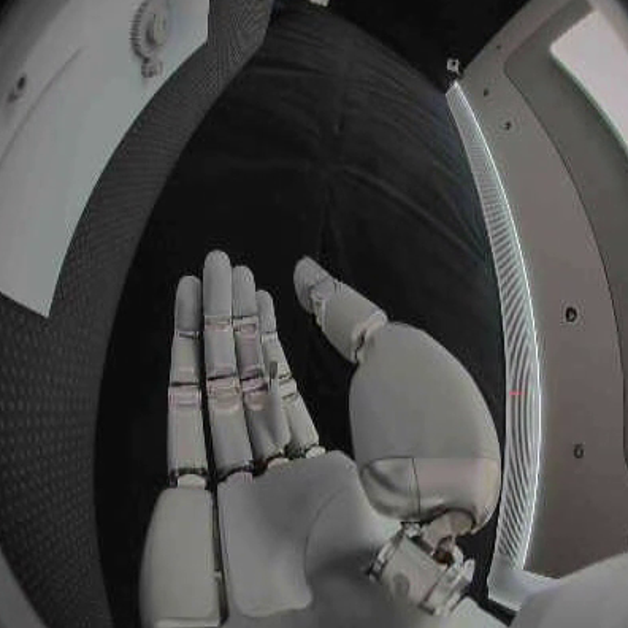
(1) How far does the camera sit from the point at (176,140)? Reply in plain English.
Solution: 28.1 cm from the camera.
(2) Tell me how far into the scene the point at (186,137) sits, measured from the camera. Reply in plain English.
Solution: Maybe 30.9 cm.
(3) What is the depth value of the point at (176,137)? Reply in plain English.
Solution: I'd estimate 27.7 cm.
